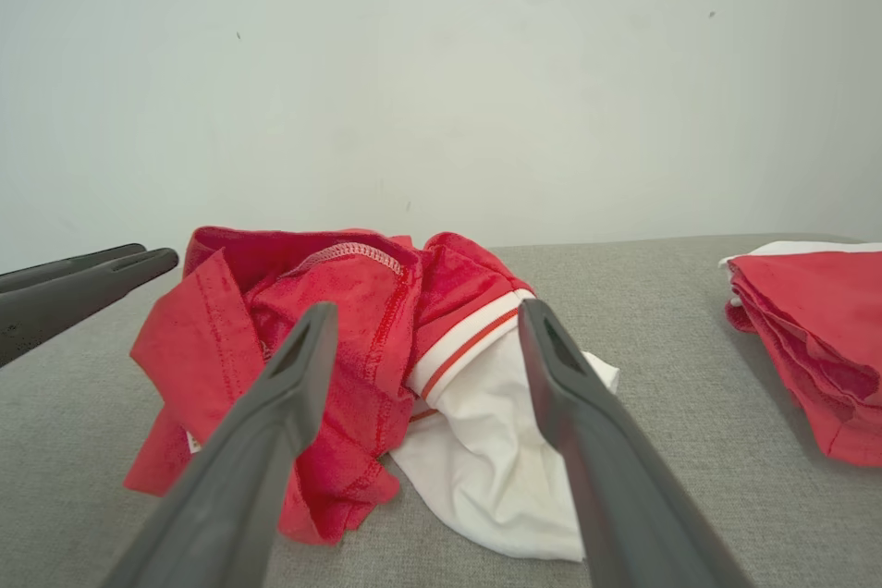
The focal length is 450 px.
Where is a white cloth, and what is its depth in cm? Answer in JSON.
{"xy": [478, 460], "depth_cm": 21.0}
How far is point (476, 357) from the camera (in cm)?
21.0
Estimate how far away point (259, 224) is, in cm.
67.6
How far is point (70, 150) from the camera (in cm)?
65.2
